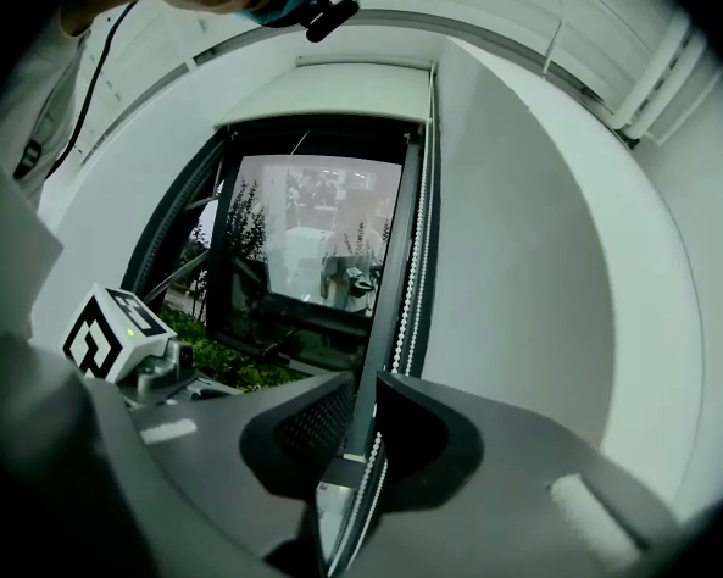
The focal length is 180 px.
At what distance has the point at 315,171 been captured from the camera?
55.1 centimetres

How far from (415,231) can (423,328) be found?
0.641ft

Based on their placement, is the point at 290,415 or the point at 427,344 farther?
the point at 427,344

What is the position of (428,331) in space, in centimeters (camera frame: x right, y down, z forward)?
(9.3, 5.9, 24.4)

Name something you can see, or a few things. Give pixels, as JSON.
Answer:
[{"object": "chain", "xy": [407, 298]}]

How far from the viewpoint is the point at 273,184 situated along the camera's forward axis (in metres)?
0.565

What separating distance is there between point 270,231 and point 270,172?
0.710 ft

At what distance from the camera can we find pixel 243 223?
58.9 centimetres

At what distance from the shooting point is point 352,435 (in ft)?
0.762

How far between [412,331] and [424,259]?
11.5cm

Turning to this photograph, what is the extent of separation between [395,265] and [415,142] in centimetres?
38.2

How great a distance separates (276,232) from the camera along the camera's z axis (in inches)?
23.32

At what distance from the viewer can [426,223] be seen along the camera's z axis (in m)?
0.304

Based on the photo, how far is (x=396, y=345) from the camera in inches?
10.98

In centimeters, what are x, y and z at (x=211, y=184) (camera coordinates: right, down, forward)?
(-54.1, -36.9, 50.8)

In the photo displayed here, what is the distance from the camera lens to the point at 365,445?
22.9cm
